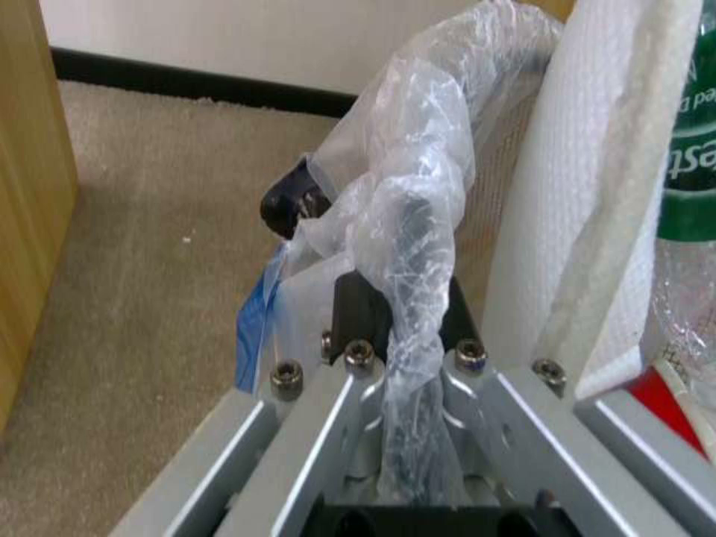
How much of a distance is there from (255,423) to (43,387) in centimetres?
45.8

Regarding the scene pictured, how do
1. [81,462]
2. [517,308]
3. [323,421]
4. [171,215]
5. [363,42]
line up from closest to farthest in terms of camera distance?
[323,421], [517,308], [81,462], [171,215], [363,42]

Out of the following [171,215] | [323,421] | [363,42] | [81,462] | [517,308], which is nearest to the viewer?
[323,421]

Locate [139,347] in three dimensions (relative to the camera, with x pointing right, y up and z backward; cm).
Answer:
(-27.4, -7.3, -45.2)

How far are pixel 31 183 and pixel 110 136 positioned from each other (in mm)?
266

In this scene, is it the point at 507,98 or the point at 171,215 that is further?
the point at 171,215

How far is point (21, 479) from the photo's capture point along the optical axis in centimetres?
34.9

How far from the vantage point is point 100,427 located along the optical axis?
0.391 meters

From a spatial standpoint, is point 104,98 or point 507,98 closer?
point 507,98

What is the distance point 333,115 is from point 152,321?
1.905ft

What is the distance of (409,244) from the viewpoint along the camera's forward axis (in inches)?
4.38

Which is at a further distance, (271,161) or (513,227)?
(271,161)

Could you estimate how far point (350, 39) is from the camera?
0.860m

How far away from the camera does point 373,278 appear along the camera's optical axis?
12.2cm

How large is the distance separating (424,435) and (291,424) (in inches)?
1.56

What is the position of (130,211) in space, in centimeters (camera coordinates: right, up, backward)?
(-35.9, 6.9, -57.2)

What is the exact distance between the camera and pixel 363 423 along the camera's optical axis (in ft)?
0.314

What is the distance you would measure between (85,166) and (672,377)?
0.754m

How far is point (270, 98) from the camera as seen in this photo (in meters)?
0.843

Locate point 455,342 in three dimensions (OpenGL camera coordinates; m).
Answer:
(0.029, -0.016, -0.108)

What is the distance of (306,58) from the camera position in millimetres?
850

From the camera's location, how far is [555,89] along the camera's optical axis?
0.398ft
